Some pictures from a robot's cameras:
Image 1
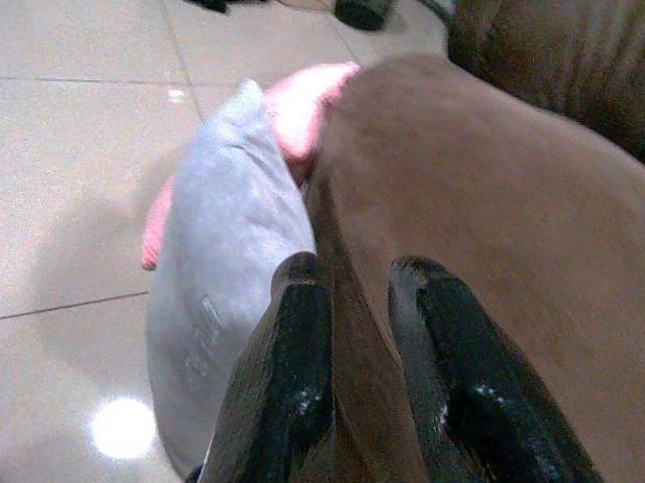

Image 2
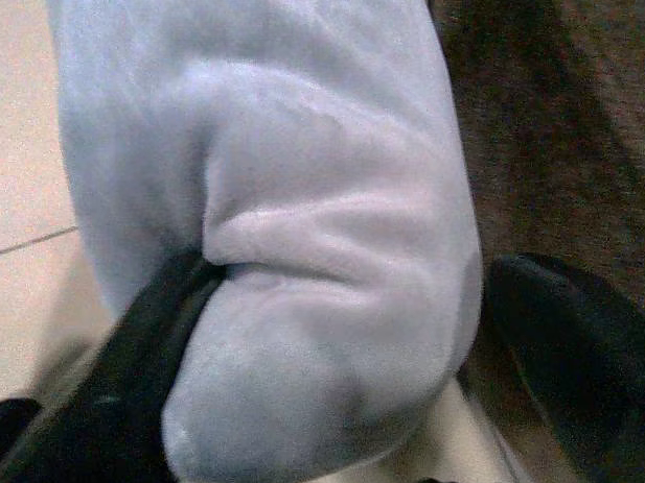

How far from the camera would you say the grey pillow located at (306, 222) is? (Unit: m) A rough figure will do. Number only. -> 0.08
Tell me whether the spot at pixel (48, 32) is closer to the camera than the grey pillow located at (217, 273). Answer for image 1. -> No
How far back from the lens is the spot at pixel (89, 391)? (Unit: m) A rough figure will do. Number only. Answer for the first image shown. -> 0.54
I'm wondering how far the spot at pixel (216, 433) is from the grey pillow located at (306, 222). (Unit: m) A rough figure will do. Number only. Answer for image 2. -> 0.04
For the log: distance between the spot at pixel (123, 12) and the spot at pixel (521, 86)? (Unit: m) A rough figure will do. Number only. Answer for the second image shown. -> 0.14
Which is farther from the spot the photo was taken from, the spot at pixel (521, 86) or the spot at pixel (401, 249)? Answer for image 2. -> spot at pixel (521, 86)
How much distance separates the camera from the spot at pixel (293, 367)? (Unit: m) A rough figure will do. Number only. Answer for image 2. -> 0.07
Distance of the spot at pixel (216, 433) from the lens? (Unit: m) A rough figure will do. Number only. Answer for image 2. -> 0.06
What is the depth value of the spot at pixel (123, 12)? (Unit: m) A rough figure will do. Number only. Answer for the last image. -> 0.08
